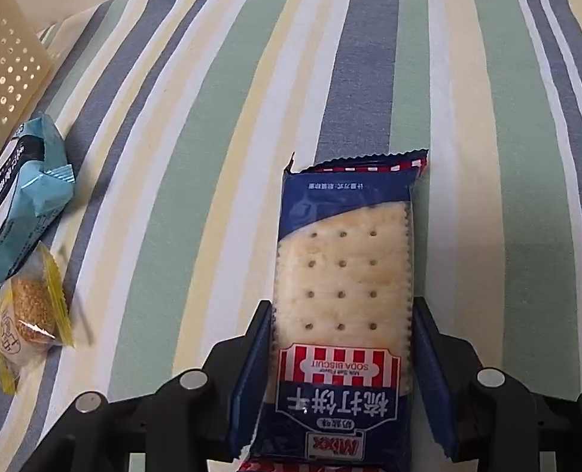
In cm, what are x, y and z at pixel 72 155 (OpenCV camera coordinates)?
(-12.9, -4.4, 18.5)

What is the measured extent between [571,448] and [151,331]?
14.2cm

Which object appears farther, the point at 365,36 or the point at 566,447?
the point at 365,36

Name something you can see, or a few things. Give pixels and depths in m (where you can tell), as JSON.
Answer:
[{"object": "soda-biscuit packet", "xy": [344, 294], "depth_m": 0.107}, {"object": "striped bed cover", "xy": [523, 132], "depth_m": 0.135}, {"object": "blue packet", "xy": [15, 204]}]

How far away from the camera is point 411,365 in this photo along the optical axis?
9.8 cm

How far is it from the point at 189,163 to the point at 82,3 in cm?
25.8

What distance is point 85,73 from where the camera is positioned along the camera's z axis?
0.22 meters

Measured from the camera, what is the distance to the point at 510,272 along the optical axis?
0.382 feet

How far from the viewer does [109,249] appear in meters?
0.15

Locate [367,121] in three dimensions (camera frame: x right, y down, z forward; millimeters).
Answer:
(32, -50, 152)

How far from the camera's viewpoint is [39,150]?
6.13 inches

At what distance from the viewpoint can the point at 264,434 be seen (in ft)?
0.31

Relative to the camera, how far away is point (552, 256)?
114 millimetres

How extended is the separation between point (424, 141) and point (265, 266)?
8.2cm

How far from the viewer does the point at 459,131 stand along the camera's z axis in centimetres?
14.2

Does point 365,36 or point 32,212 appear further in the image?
point 365,36

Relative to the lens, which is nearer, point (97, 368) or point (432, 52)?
point (97, 368)

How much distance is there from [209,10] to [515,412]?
261 millimetres
